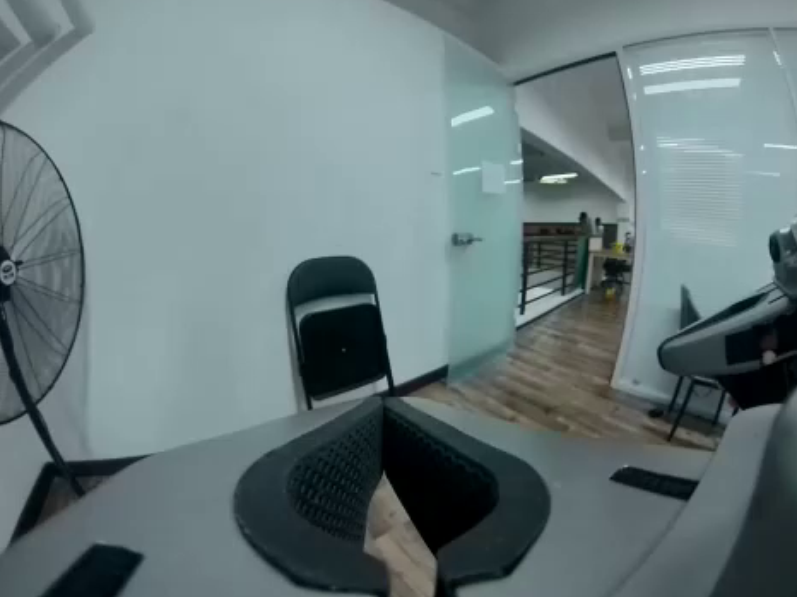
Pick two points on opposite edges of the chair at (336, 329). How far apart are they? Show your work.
Actual size: about 43.7 cm
Opposite edges: (291, 335), (381, 325)
Apparent size = sqrt((381 - 291)^2 + (335 - 325)^2) = 91 px
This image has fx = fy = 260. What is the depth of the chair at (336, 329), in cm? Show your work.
Distance = focal length * actual size / apparent size = 260 * 43.7 / 91 = 124.9 cm
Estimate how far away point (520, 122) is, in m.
2.186
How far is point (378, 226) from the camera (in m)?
1.347
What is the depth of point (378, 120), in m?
1.252
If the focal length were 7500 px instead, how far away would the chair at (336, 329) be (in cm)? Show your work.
Distance = focal length * actual size / apparent size = 7500 * 43.7 / 91 = 3601.6 cm
